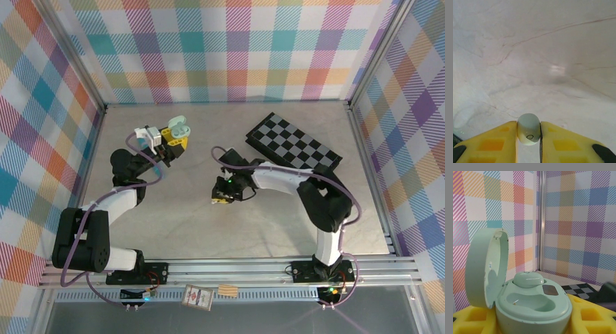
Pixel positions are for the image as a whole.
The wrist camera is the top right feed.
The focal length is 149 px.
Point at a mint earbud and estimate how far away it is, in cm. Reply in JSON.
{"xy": [528, 129], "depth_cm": 8.4}
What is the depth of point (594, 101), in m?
0.103
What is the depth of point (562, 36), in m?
0.096
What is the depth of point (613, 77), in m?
0.089
